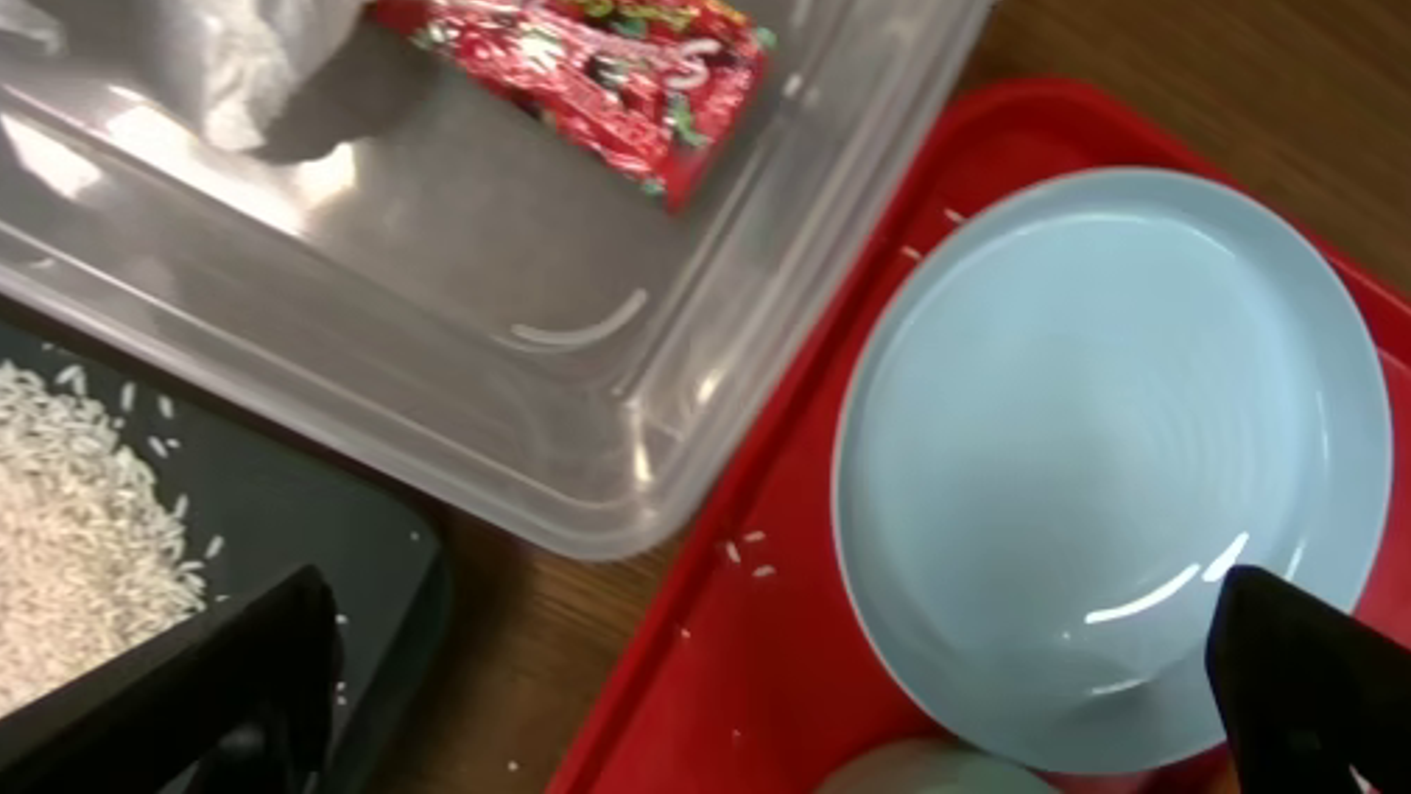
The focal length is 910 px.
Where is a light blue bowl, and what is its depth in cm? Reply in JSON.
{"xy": [1119, 434], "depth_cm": 29.5}
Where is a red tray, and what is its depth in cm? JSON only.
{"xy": [752, 697], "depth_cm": 27.9}
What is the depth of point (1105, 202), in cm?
28.4
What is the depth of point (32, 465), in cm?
23.9
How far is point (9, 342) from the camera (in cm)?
23.9
